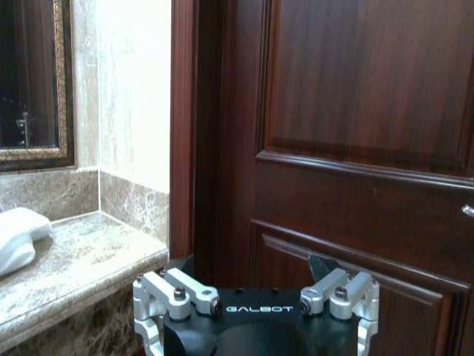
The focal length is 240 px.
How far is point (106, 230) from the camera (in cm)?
72.5
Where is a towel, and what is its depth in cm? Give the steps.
Position in the image: (18, 236)
Edge pixels: (26, 208), (26, 265)
Apparent size = 265 − 208 = 57 px
Physical size ≈ 12.5 cm
Distance = focal length × physical size ÷ apparent size = 240 × 12.5 ÷ 57 = 52.6 cm
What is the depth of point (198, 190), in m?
0.64
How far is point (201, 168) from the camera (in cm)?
63.8
